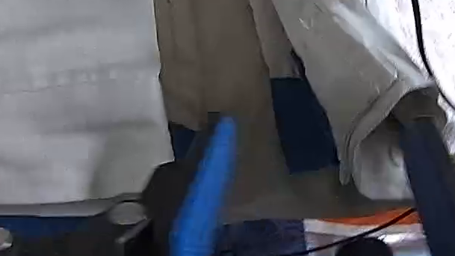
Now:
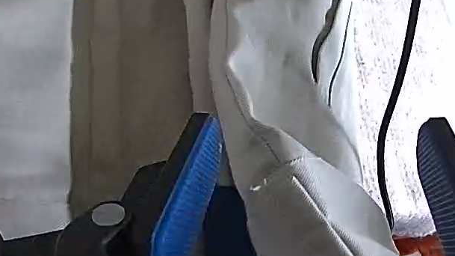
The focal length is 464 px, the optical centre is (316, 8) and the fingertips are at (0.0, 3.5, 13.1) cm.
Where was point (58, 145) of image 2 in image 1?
[150, 41]
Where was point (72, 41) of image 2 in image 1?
out of view
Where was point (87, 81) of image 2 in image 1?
[165, 7]
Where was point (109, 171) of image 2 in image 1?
[192, 67]
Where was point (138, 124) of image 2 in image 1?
[211, 34]
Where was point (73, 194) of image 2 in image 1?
[163, 78]
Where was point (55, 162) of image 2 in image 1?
[148, 52]
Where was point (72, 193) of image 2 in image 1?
[162, 78]
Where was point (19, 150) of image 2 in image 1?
[118, 45]
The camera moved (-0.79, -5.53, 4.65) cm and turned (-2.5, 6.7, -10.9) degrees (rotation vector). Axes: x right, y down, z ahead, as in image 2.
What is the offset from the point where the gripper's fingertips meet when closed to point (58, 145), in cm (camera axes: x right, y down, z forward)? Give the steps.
In image 1: (150, 41)
Lens distortion: too large to triangulate
Depth by eye ≈ 13.2 cm
Right of the camera ≈ -8.6 cm
Down from the camera ≈ 4.5 cm
From the fingertips = (right, down, depth) - fingertips = (-8.6, 4.5, 13.2) - (0.0, 3.5, 13.1) = (-8.6, 1.0, 0.1) cm
Would the fingertips close on that exact spot? no
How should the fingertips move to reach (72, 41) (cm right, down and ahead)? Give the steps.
In image 1: out of view, so can't triangulate
Depth by eye ≈ 15.7 cm
Right of the camera ≈ -9.2 cm
Down from the camera ≈ 1.2 cm
From the fingertips = (right, down, depth) - fingertips = (-9.2, 1.2, 15.7) - (0.0, 3.5, 13.1) = (-9.2, -2.3, 2.6) cm
Would the fingertips close on that exact spot? no
